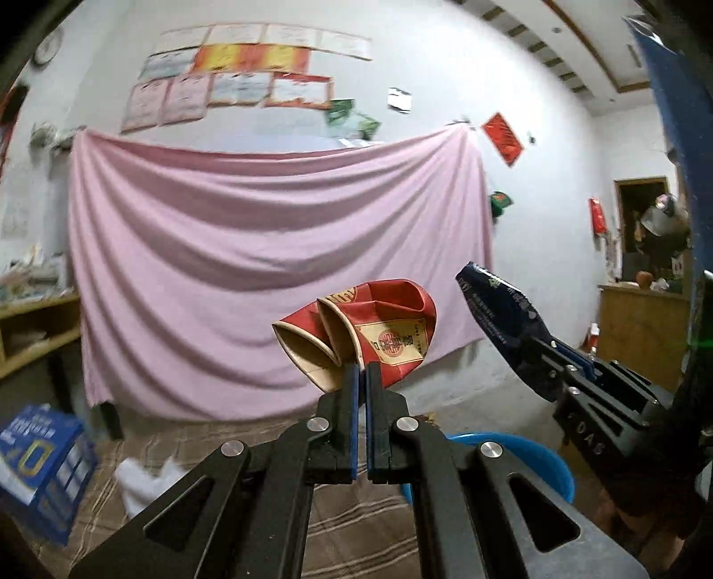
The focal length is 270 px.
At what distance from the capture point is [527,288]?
1490 mm

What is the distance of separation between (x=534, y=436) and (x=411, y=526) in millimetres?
1135

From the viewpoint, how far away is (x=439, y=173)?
112.6cm

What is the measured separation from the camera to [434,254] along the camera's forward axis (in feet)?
3.69

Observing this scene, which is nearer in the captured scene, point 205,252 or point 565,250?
point 205,252

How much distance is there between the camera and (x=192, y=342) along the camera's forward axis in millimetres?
767

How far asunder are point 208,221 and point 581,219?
2.79 metres

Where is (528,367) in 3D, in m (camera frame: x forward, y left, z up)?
(0.150, -0.111, -0.043)

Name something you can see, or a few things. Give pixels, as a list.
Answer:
- wooden cabinet (642, 329)

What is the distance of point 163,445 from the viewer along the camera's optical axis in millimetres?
283

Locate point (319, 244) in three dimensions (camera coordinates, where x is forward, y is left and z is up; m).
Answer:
(0.951, 0.136, 0.199)

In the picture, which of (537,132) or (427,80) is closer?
(427,80)

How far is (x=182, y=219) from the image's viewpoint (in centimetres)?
75.7

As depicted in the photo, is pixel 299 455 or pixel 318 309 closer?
pixel 299 455

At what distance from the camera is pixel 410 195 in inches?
42.27

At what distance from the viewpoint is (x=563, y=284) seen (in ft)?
5.55

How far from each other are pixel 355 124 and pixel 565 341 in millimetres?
2209

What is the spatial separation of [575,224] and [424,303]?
99.23 inches
